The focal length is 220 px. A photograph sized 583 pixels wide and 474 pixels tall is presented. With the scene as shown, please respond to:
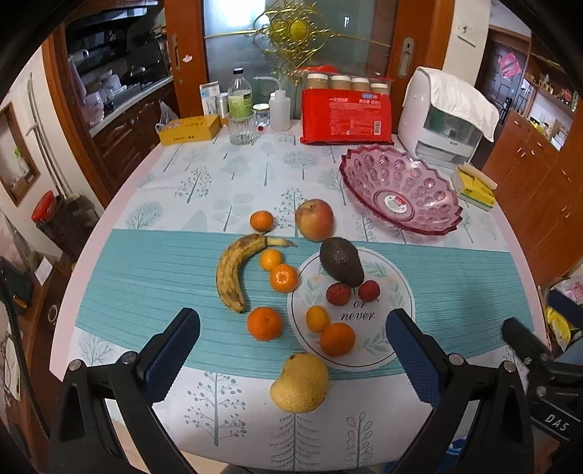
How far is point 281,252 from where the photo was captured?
0.367 m

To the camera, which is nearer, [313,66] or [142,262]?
[142,262]

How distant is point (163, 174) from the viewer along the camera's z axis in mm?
491

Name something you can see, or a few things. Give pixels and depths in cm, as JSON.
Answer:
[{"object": "yellow box", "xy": [190, 129], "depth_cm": 55.6}, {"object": "yellow mango", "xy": [300, 383], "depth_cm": 19.7}, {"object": "yellow tissue pack", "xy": [474, 186], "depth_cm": 44.7}, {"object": "avocado", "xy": [341, 261], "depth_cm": 30.9}, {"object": "spotted banana", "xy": [233, 272], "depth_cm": 31.3}, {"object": "red package", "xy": [346, 117], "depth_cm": 51.7}]

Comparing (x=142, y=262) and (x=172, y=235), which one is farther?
(x=172, y=235)

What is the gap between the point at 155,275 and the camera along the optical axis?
1.079 ft

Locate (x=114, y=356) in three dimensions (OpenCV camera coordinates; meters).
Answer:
(-0.276, 0.171, 0.240)

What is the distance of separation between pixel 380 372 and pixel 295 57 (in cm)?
82.1

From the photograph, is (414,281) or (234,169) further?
(234,169)

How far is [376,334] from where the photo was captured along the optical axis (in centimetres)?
29.0

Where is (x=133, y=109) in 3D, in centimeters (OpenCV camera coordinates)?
(-112.1, -97.9, 107.7)

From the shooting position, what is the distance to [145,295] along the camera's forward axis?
0.307 meters

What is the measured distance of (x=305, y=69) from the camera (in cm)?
45.6

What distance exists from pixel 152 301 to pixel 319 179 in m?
0.413

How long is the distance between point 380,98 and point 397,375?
0.664 metres

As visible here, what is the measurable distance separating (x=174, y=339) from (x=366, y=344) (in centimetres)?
27.4

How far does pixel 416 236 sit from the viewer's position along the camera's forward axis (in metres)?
0.399

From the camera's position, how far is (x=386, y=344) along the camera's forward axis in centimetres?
28.1
